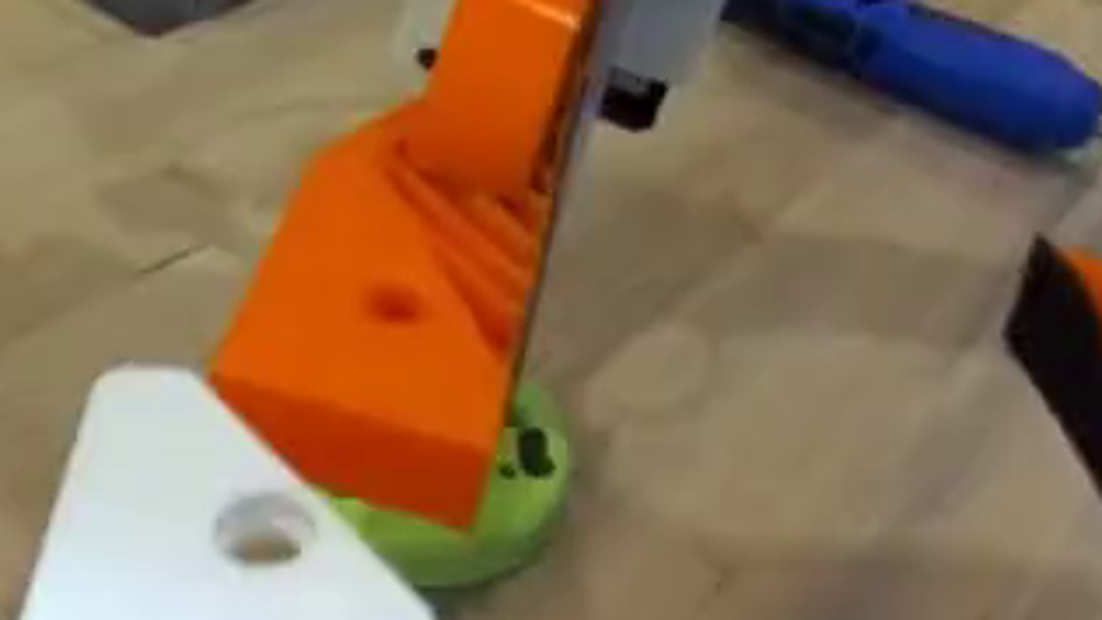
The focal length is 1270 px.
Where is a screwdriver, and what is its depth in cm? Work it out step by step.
Position in the image: (935, 61)
Edges: (918, 107), (953, 19)
Size in the image = √((953 − 918)² + (107 − 19)²) = 95 px
Real size ≈ 4.3 cm
Distance from the camera = focal length × real size ÷ size in the image = 1270 × 4.3 ÷ 95 = 57.5 cm
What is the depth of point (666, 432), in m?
0.41
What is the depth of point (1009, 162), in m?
0.58
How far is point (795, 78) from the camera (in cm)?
62.4
